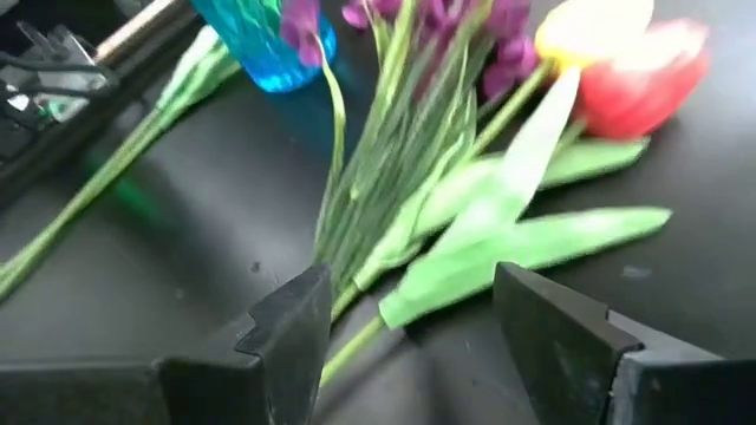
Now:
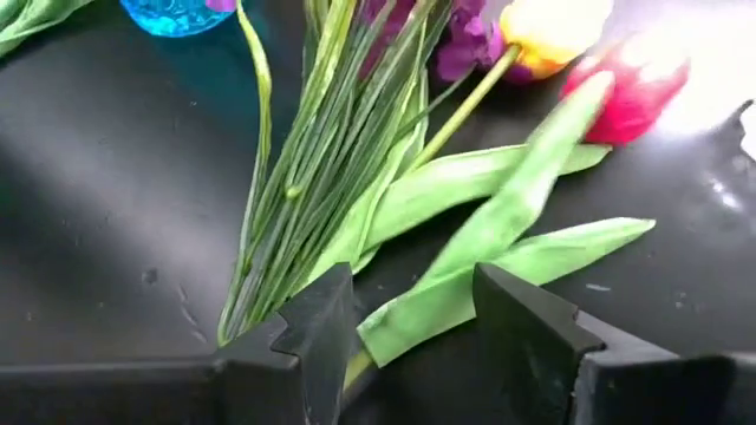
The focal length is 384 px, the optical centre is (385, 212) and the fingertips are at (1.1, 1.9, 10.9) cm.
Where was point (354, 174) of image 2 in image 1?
[407, 178]
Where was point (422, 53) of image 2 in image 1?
[465, 76]
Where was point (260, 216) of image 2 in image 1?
[331, 216]
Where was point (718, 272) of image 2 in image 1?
out of view
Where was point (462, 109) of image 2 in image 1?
[500, 118]
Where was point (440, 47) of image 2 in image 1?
[485, 70]
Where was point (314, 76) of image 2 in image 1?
[377, 102]
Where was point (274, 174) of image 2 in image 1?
[343, 182]
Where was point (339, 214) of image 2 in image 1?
[393, 211]
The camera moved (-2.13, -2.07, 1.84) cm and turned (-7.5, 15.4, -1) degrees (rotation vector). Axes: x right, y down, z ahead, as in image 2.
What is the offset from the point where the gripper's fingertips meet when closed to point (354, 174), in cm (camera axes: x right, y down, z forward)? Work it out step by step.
In image 1: (407, 178)
Lens distortion: small
With the camera's turn undone = (407, 178) rotated by (7.5, -15.4, 1) degrees = (303, 124)
Shift in x = 303 − 354 = -51 px
Pixels from centre = 303 − 385 = -82 px
Depth = (focal length × move right − pixels from centre × move ahead) / shift = (384 × (-2.13) − (-82) × 1.84) / (-51) = (-817.92 − (-150.88)) / (-51) = -667.04 / (-51) = 13.1 cm
Right of the camera = (x − centre x) × depth / focal length = (354 − 385) × 13.1 / 384 = -1.1 cm
Down from the camera = (y − centre y) × depth / focal length = (174 − 212) × 13.1 / 384 = -1.3 cm
From the fingertips = (right, down, depth) − fingertips = (-1.1, -1.3, 13.1) − (1.1, 1.9, 10.9) = (-2.2, -3.2, 2.2) cm
Between the fingers? no
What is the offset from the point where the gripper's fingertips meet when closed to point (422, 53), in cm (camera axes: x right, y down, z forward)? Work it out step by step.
In image 1: (465, 76)
Lens distortion: small
With the camera's turn undone = (465, 76) rotated by (7.5, -15.4, 1) degrees = (365, 20)
Shift in x = 365 − 422 = -57 px
Pixels from centre = 365 − 385 = -20 px
Depth = (focal length × move right − pixels from centre × move ahead) / shift = (384 × (-2.13) − (-20) × 1.84) / (-57) = (-817.92 − (-36.8)) / (-57) = -781.12 / (-57) = 13.7 cm
Right of the camera = (x − centre x) × depth / focal length = (422 − 385) × 13.7 / 384 = 1.3 cm
Down from the camera = (y − centre y) × depth / focal length = (53 − 212) × 13.7 / 384 = -5.7 cm
From the fingertips = (right, down, depth) − fingertips = (1.3, -5.7, 13.7) − (1.1, 1.9, 10.9) = (0.2, -7.6, 2.8) cm
Between the fingers? no
